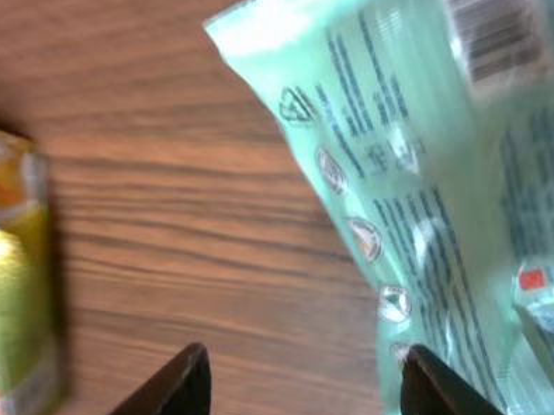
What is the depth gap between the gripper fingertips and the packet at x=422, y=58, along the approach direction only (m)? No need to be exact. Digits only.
0.04
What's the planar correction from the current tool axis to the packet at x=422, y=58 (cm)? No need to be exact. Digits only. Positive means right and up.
(3, 6)
